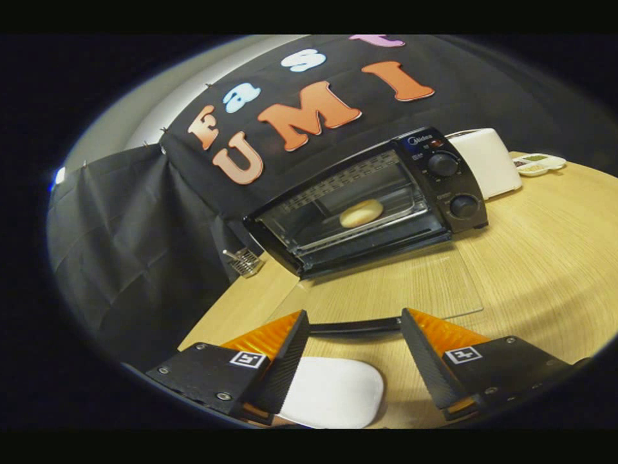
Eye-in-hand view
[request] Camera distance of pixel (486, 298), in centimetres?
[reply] 14 centimetres.
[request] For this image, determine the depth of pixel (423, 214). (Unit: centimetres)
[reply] 26 centimetres.
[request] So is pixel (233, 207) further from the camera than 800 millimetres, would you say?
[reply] Yes.
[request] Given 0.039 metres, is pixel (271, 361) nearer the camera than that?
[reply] No.
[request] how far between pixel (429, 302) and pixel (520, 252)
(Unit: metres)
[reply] 0.14 metres.
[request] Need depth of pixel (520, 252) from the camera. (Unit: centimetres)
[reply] 15 centimetres.
